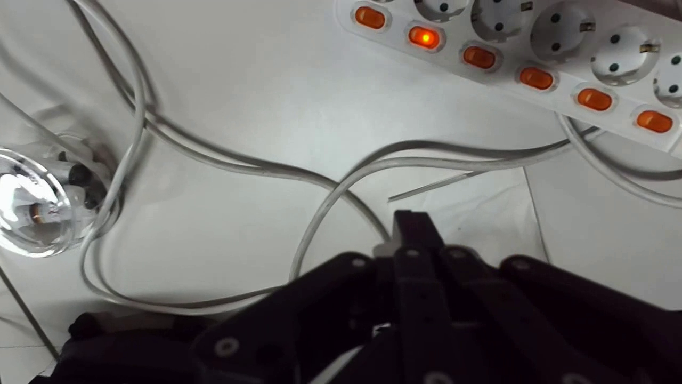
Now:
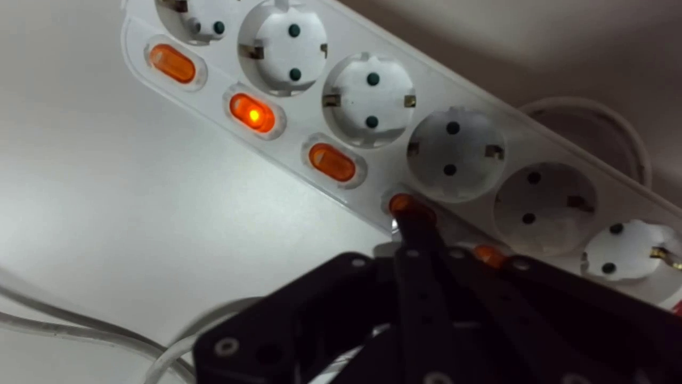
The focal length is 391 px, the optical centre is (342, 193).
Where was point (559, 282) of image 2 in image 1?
on the gripper
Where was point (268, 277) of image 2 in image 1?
[412, 119]
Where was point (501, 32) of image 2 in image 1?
out of view
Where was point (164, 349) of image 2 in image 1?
[337, 183]
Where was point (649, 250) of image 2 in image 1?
out of view
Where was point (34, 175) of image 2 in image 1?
[246, 60]
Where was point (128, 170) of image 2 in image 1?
[313, 48]
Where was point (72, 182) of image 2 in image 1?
[273, 62]
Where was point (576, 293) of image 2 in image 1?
on the gripper
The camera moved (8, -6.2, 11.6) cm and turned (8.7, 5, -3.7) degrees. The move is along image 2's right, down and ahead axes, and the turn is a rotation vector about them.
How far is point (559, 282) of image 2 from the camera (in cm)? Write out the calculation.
In image 1: it moves with the camera, so can't triangulate
Estimated depth ≈ 11.2 cm
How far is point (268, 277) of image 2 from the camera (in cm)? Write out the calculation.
In image 1: (412, 119)
Lens distortion: small
With the camera's turn undone = (412, 119) rotated by (-8.7, -5, 3.7) degrees = (379, 183)
Disparity in x = 379 - 268 = 111 px
Pixels from centre = 379 - 342 = 37 px
Depth = (focal length × move right - pixels from centre × move ahead) / disparity = (391 × 8 - 37 × 11.6) / 111 = (3128 - 429.2) / 111 = 2698.8 / 111 = 24.3 cm
